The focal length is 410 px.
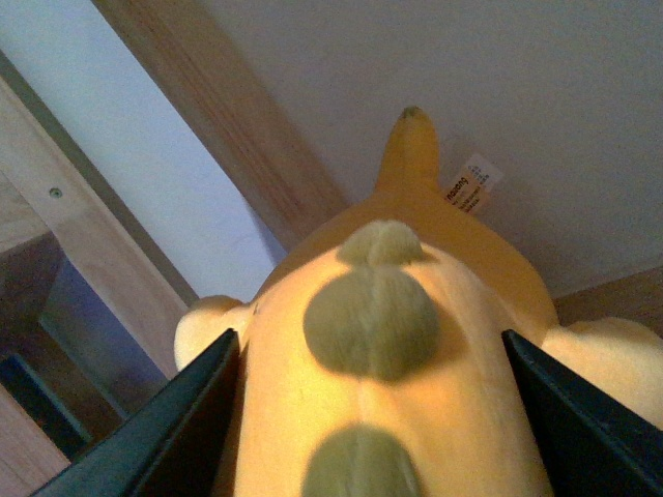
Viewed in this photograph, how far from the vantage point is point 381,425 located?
6.5 centimetres

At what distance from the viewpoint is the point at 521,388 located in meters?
0.09

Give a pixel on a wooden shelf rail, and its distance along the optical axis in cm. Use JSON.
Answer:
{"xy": [219, 115], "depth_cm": 27.7}

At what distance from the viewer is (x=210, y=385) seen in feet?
0.25

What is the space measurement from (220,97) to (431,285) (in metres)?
0.25

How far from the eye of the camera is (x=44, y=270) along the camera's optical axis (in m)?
0.50

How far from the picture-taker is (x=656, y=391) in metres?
0.11

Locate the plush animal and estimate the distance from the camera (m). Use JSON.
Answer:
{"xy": [383, 353], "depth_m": 0.070}

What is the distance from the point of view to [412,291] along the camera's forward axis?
0.07 m

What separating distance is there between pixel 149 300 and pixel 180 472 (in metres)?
0.45

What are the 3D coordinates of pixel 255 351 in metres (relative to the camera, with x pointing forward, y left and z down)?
(0.088, 0.016, 0.021)

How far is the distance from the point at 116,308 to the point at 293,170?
0.29 m

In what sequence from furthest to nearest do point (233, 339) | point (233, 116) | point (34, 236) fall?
point (34, 236) > point (233, 116) > point (233, 339)

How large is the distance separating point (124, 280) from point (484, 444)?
0.48 meters

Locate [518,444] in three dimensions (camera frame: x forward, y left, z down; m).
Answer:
(0.071, -0.032, 0.033)

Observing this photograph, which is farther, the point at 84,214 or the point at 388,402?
the point at 84,214

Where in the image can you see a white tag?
[468, 185]

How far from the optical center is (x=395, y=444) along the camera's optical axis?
0.207ft

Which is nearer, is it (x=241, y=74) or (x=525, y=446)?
(x=525, y=446)

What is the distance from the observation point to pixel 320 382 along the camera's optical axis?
0.07 metres
